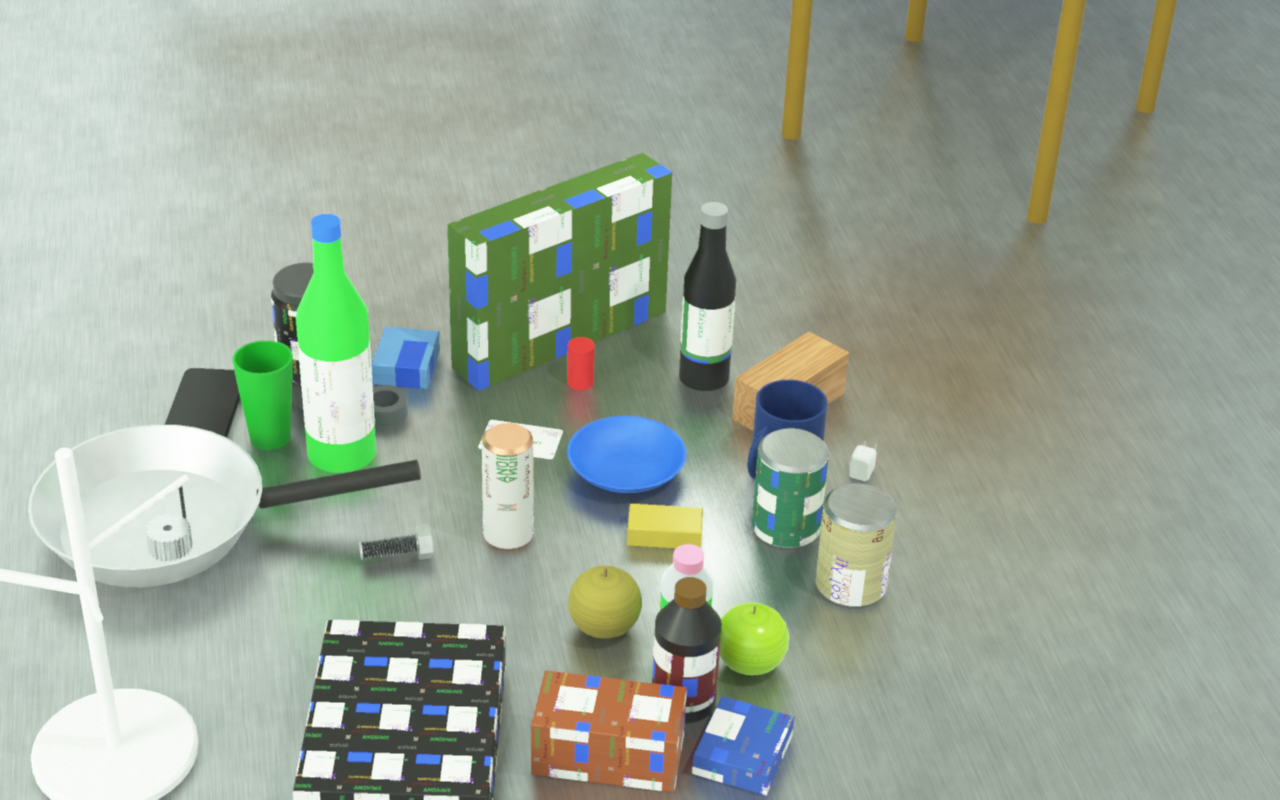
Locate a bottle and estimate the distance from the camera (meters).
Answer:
[689, 647], 1.899 meters

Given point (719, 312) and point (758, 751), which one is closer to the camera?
point (758, 751)

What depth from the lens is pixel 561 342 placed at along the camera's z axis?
7.960 feet

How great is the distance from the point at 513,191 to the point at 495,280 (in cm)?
46.1

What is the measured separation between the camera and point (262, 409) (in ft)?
7.34

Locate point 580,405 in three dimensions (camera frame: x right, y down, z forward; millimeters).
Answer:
(-69, 6, 2362)

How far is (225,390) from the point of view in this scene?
7.709 feet

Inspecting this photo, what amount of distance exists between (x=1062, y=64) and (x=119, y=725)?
142.2 centimetres

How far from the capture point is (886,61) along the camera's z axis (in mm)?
3082

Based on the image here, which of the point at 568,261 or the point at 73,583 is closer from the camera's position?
the point at 73,583

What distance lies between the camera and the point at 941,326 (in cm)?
251.6

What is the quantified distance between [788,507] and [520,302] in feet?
1.40

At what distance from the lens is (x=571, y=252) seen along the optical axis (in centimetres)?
236.0

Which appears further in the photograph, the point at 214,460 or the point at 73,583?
the point at 214,460

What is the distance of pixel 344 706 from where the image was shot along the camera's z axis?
1.88 m

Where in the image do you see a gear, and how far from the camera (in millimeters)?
[168, 537], 1821 millimeters

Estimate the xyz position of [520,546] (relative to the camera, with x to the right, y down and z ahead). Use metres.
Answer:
(-0.126, 0.155, 2.152)

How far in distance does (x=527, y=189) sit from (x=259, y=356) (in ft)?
1.98

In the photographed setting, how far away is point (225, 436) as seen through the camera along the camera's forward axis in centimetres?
228.3
